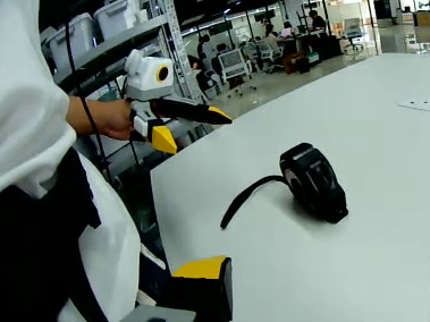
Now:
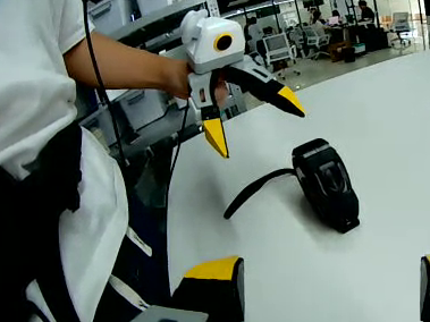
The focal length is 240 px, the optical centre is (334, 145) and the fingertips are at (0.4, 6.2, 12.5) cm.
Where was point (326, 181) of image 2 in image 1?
[317, 178]
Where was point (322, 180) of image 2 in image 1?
[313, 177]
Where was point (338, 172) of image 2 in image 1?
[326, 170]
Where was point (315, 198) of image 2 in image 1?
[306, 197]
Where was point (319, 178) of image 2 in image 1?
[310, 176]
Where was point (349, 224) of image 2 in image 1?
[340, 213]
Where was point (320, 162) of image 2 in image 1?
[309, 162]
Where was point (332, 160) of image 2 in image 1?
[320, 159]
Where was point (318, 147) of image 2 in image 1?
[304, 150]
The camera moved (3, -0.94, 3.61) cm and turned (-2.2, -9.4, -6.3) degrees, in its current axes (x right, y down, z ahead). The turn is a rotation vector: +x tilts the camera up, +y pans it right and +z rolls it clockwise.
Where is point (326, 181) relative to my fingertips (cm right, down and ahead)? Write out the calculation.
Match in image 1: (317, 178)
Lens distortion: small
Without the rotation = (317, 178) rotated by (2.2, 9.4, 6.3) degrees = (353, 169)
Disparity in x = 353 - 326 = 27 px
Pixels from centre = 353 - 334 = 19 px
Depth = (focal length * move right - pixels from centre * move ahead) / disparity = (240 * 3 - 19 * 3.61) / 27 = (720 - 68.59) / 27 = 651.41 / 27 = 24.1 cm
Right of the camera = (x - centre x) * depth / focal length = (326 - 334) * 24.1 / 240 = -0.8 cm
Down from the camera = (y - centre y) * depth / focal length = (181 - 145) * 24.1 / 240 = 3.6 cm
Offset = (right, down, depth) - fingertips = (-0.8, 3.6, 24.1) - (0.4, 6.2, 12.5) = (-1.2, -2.6, 11.6) cm
Between the fingers? no
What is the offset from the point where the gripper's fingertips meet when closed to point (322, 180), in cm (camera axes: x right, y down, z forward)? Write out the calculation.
Match in image 1: (313, 177)
Lens distortion: small
Without the rotation = (313, 177) rotated by (2.2, 9.4, 6.3) degrees = (350, 167)
Disparity in x = 350 - 322 = 28 px
Pixels from centre = 350 - 334 = 16 px
Depth = (focal length * move right - pixels from centre * move ahead) / disparity = (240 * 3 - 16 * 3.61) / 28 = (720 - 57.76) / 28 = 662.24 / 28 = 23.7 cm
Right of the camera = (x - centre x) * depth / focal length = (322 - 334) * 23.7 / 240 = -1.2 cm
Down from the camera = (y - centre y) * depth / focal length = (180 - 145) * 23.7 / 240 = 3.5 cm
Offset = (right, down, depth) - fingertips = (-1.2, 3.5, 23.7) - (0.4, 6.2, 12.5) = (-1.6, -2.7, 11.2) cm
Between the fingers? no
